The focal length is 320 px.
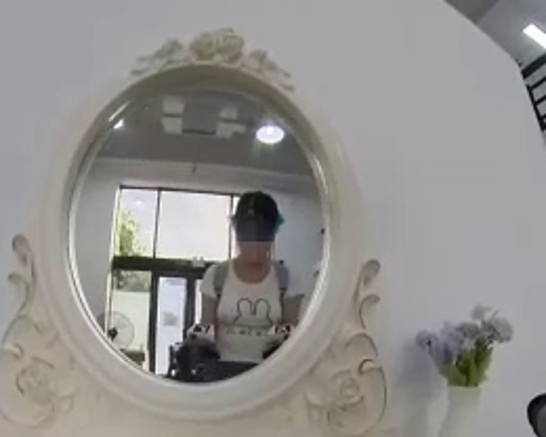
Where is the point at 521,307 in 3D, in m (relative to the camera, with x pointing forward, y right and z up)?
(0.675, 0.621, -0.176)

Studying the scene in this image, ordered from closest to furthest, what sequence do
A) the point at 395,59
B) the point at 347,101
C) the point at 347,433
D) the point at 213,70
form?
the point at 347,433
the point at 213,70
the point at 347,101
the point at 395,59

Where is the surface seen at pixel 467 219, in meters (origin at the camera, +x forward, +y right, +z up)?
(0.704, 0.446, 0.018)

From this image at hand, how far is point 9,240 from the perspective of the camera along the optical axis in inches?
16.80

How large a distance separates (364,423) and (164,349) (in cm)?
36.6

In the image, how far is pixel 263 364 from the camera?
46.4 cm

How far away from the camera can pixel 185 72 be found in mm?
616

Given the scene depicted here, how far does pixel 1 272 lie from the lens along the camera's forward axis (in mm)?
407

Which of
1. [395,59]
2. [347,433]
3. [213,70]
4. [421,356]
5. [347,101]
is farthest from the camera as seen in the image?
[395,59]

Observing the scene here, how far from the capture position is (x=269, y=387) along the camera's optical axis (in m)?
0.435

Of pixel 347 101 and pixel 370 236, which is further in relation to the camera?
pixel 347 101

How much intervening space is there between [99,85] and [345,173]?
498mm

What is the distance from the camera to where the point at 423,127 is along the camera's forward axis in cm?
76.2

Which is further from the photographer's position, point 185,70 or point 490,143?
point 490,143

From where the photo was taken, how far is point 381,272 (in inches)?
23.23

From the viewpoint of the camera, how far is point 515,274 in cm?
70.2

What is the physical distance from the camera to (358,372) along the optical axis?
1.608 feet

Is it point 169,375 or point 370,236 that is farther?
point 370,236

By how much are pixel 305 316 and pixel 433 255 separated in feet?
1.054

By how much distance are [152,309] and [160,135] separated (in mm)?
331

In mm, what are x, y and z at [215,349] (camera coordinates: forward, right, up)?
(479, -93, -212)

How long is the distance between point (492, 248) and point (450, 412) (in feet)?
1.401

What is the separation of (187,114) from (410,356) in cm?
63.2
